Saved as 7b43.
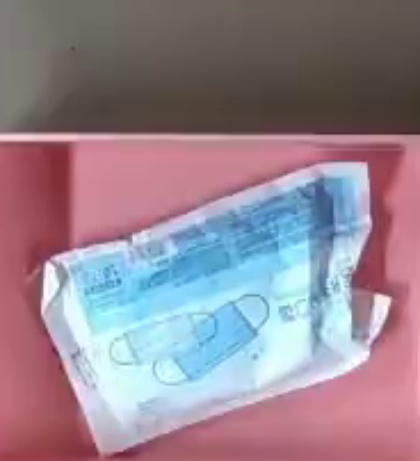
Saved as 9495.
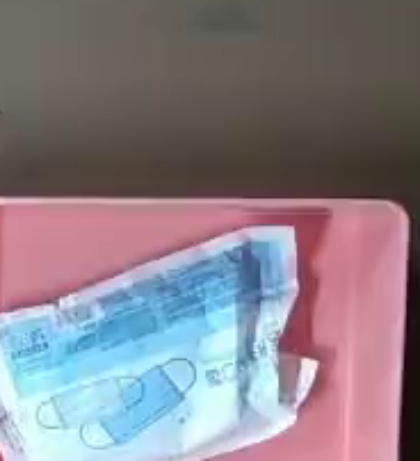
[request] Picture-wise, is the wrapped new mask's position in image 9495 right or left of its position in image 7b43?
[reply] Left.
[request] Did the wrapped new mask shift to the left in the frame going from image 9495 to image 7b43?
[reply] No.
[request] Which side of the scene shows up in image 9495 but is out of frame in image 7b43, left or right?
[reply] Right.
